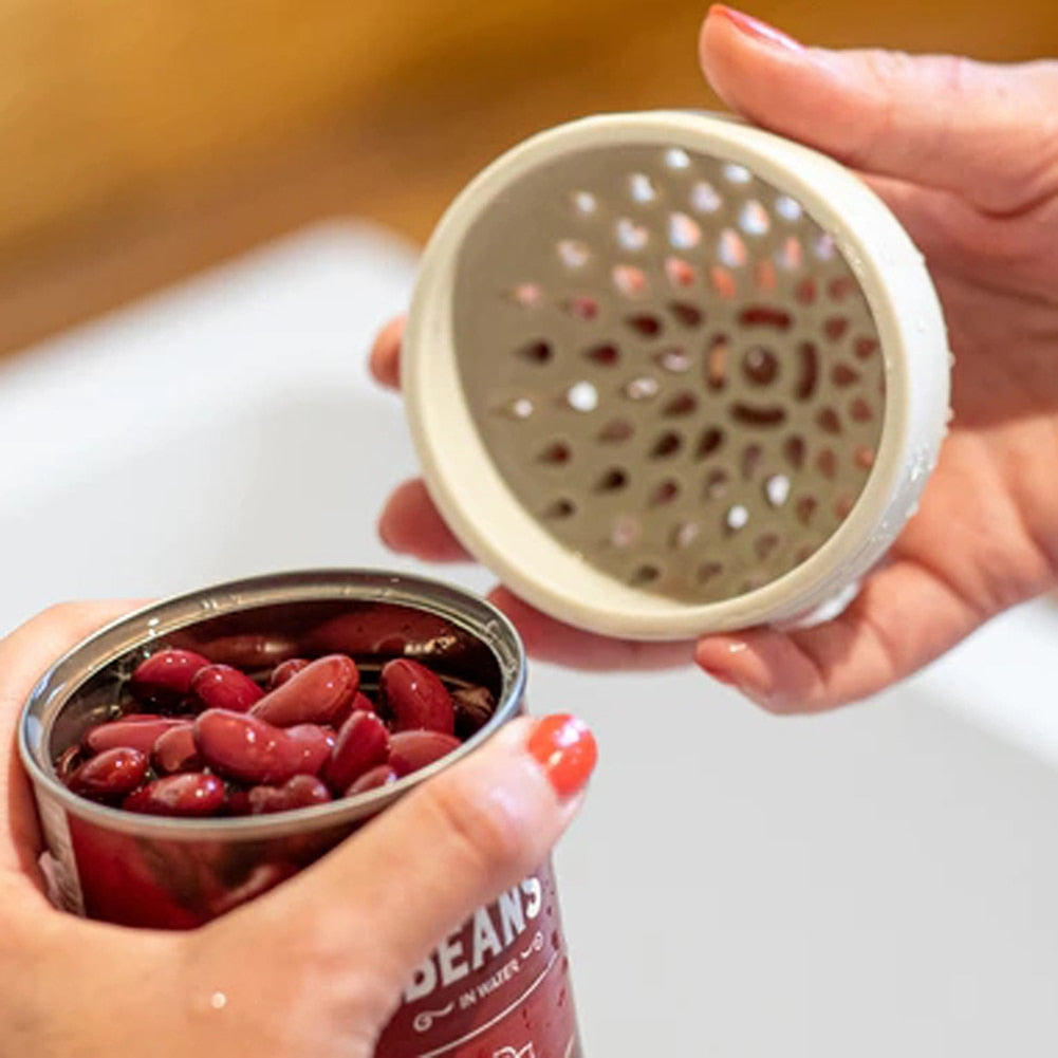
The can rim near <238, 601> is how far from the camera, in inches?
15.4 inches
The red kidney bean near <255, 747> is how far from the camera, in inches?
14.2 inches
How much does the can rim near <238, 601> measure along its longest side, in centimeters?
6.9 centimeters
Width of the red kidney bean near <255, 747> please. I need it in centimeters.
0.8 centimeters
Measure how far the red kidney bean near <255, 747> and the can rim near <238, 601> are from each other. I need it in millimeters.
37 millimeters
